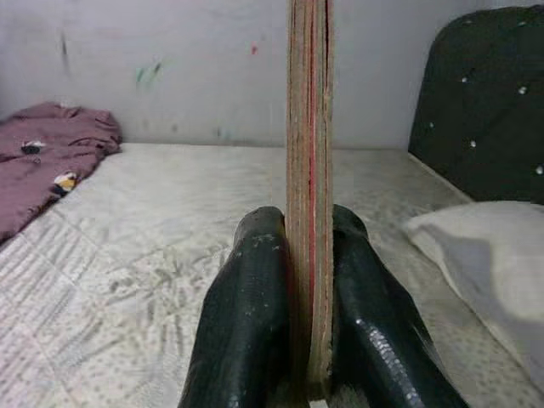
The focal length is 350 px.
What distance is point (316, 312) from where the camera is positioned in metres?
0.06

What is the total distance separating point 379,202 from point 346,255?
1.01 meters

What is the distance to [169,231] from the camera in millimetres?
836

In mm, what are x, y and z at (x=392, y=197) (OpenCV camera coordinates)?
(365, -22, 1072)

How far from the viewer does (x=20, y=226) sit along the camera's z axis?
0.81 m

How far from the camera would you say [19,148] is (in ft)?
3.75

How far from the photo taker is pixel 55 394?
0.46 m

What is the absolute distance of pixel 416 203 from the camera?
1041mm

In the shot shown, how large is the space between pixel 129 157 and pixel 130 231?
534mm

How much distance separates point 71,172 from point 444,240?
1059 millimetres

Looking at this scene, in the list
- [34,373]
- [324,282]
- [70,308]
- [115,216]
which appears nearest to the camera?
[324,282]

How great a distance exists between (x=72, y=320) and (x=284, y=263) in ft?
2.10

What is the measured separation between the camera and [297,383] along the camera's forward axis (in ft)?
0.22

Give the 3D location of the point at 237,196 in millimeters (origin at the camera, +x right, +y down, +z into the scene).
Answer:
(-110, -23, 1018)

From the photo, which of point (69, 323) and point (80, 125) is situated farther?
point (80, 125)

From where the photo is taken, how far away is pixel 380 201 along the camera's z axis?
1043 millimetres

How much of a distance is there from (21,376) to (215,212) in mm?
532

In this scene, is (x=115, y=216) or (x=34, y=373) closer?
(x=34, y=373)

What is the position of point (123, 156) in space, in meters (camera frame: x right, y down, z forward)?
(-0.560, -0.177, 1.274)

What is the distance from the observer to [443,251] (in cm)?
71.2

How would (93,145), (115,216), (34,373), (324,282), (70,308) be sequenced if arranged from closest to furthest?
(324,282), (34,373), (70,308), (115,216), (93,145)

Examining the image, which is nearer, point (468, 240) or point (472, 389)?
point (472, 389)

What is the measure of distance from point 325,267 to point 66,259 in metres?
0.80
